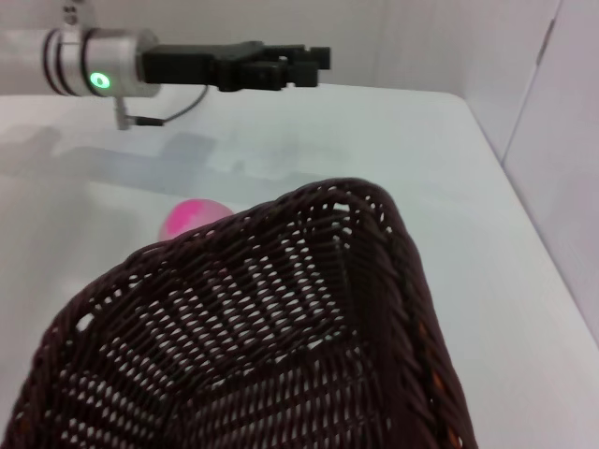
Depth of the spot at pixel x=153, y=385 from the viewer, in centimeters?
35.2 cm
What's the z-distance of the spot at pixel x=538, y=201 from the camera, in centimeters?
55.9 cm
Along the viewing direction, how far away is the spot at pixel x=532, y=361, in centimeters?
41.9 cm
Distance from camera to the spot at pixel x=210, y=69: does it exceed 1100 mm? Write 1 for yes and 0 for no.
0
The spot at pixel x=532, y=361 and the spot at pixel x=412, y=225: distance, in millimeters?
171 mm
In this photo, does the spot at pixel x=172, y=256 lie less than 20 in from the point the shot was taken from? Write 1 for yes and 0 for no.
1
